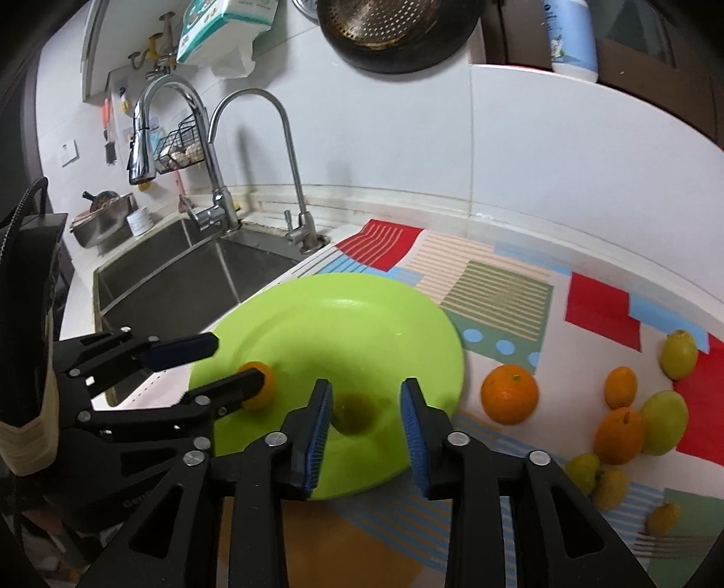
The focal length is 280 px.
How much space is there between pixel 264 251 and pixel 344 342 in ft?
0.989

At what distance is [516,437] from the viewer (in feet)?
0.508

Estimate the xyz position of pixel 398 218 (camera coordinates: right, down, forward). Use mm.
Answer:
(48, -137, 394)

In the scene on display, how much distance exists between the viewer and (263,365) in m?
0.191

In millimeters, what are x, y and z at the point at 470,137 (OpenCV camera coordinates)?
(127, -211, 273)

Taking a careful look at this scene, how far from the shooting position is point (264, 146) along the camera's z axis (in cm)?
48.4

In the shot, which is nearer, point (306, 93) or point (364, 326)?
point (364, 326)

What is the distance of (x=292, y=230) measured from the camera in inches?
15.21

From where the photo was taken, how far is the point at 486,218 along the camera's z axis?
1.064ft

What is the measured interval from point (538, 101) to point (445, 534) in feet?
1.280

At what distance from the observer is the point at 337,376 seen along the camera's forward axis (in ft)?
0.686

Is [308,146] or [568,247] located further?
[308,146]

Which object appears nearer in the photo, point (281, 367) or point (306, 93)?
point (281, 367)

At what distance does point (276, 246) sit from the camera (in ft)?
1.486

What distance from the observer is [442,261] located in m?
0.325

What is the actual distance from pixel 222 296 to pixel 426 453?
2.201 feet

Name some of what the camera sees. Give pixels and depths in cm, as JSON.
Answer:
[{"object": "blurred greenish-brown fruit", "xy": [355, 414], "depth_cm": 17.4}, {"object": "patterned bench mat", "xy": [498, 290], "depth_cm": 27.4}]

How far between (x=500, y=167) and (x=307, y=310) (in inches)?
11.00
